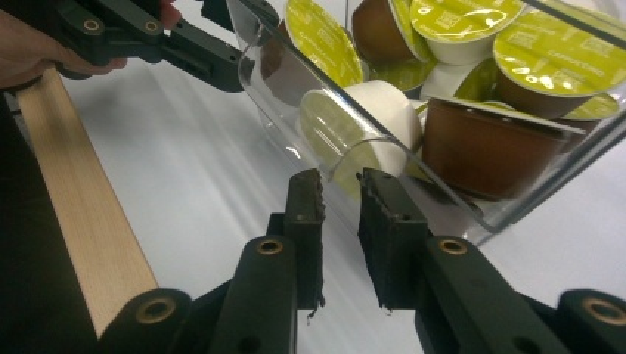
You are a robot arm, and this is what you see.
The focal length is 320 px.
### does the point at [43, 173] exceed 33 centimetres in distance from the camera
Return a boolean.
False

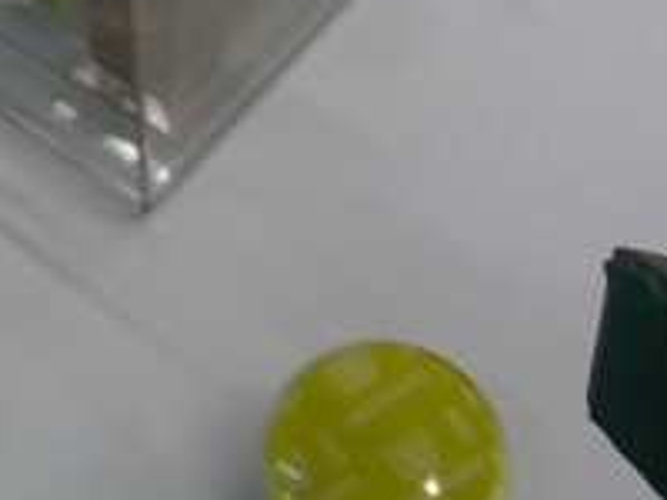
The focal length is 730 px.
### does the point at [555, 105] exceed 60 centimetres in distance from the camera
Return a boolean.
False

